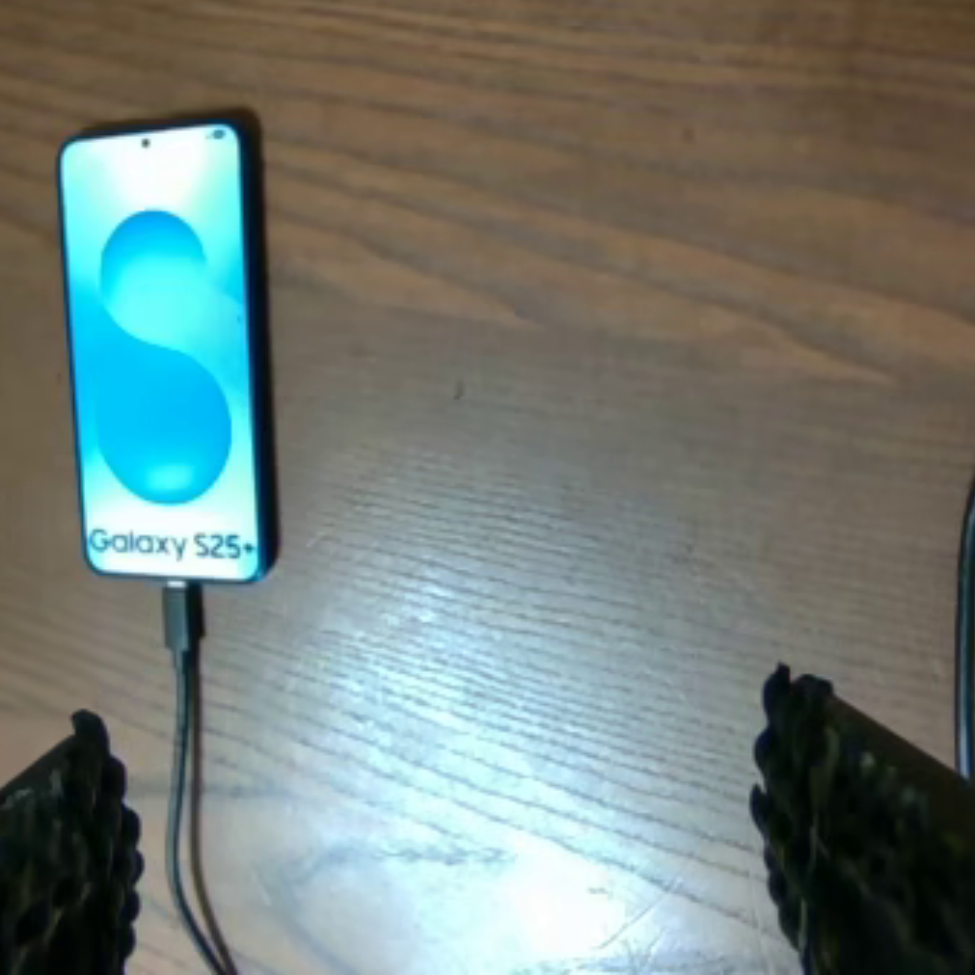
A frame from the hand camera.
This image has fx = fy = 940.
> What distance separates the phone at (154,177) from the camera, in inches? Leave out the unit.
12.4
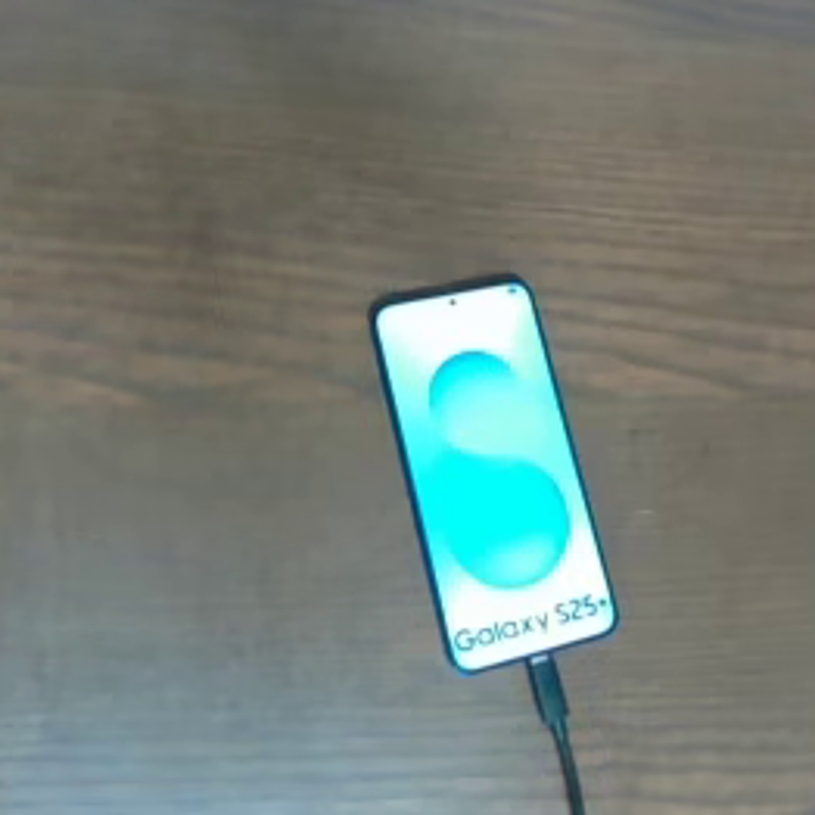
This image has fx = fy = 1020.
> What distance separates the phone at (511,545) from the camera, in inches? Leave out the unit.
16.6
